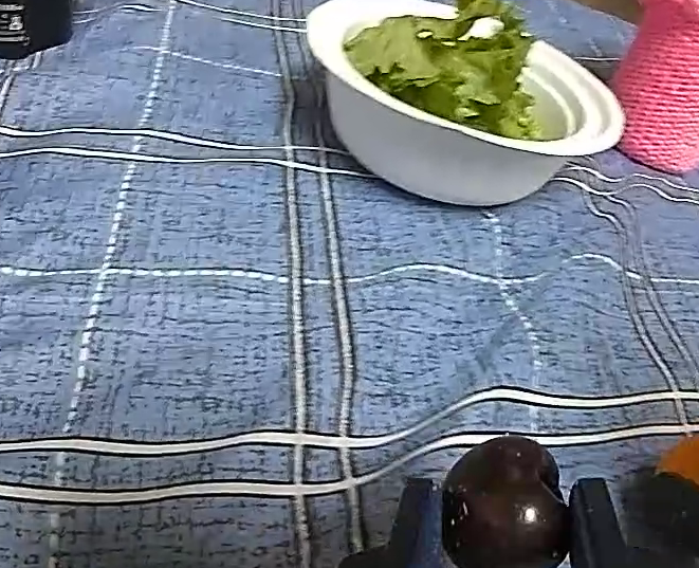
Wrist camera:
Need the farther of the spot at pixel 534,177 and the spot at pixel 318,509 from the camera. The spot at pixel 534,177.
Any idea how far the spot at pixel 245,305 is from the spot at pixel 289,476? 0.065 m.
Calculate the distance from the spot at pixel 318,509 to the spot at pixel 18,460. 0.086 m.
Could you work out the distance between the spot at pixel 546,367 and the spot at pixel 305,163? 0.136 m.
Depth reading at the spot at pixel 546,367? 0.226 m.
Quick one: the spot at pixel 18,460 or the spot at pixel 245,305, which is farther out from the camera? The spot at pixel 245,305.
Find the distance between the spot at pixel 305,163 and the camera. 0.284 m.
